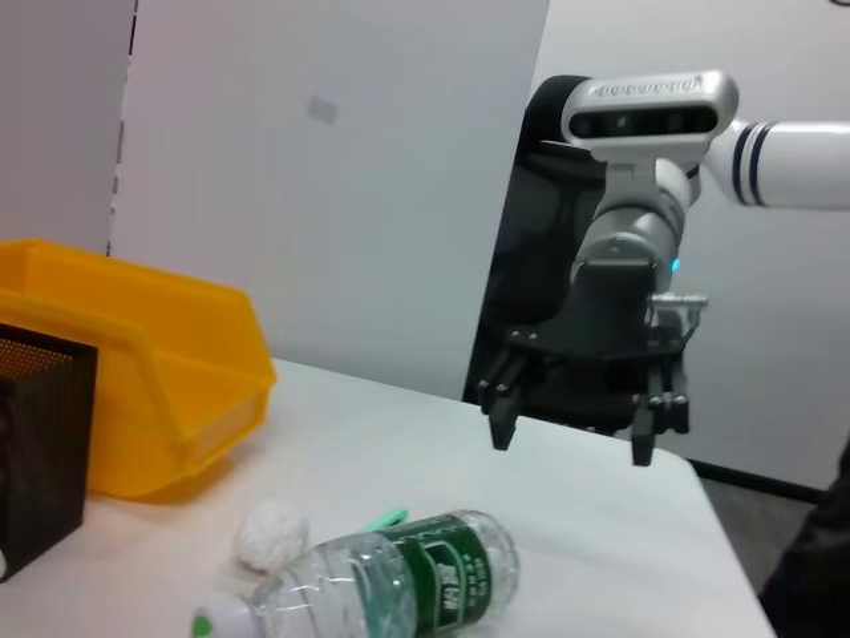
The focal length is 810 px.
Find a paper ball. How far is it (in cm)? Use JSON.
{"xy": [268, 536], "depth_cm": 45.7}
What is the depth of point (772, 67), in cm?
246.7
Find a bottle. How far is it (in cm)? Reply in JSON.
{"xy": [400, 578], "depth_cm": 39.0}
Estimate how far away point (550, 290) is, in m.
2.318
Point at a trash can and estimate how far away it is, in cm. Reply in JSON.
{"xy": [134, 374], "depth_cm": 47.8}
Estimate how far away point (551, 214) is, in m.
2.297
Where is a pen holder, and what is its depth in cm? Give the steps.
Pixel: (40, 440)
Edges: (49, 336), (49, 549)
Apparent size = 549 - 336 = 213 px
Real size ≈ 11.7 cm
Depth = focal length × real size / apparent size = 810 × 11.7 / 213 = 44.5 cm
